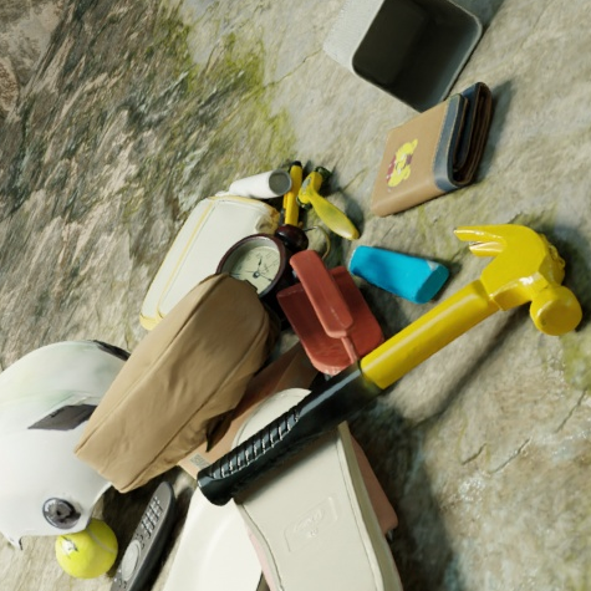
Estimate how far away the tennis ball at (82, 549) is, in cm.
120.2
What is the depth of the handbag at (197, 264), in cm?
114.8
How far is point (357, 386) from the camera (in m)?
0.772
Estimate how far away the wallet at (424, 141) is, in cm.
91.6
